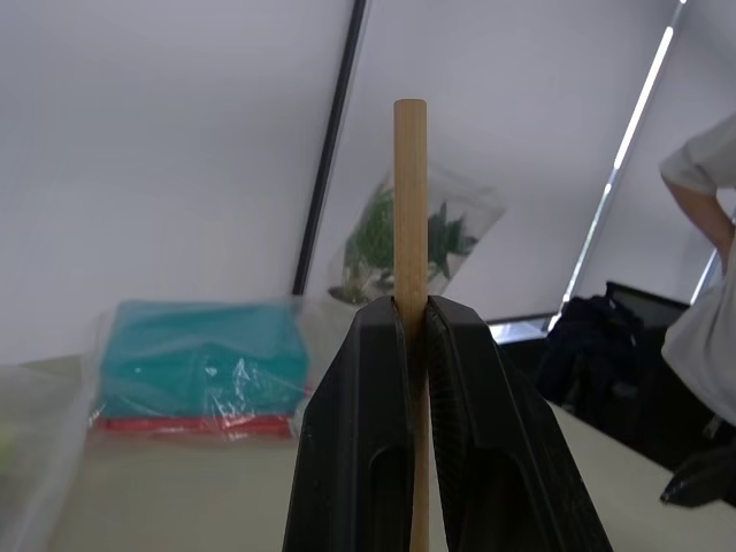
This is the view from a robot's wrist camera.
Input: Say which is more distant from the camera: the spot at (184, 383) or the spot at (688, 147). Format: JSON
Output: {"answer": "spot at (688, 147)"}
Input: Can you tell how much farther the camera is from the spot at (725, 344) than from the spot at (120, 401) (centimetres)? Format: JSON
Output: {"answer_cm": 39.6}
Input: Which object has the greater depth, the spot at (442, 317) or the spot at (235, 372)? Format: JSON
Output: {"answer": "spot at (235, 372)"}
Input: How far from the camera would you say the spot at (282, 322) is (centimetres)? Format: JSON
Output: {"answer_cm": 58.8}
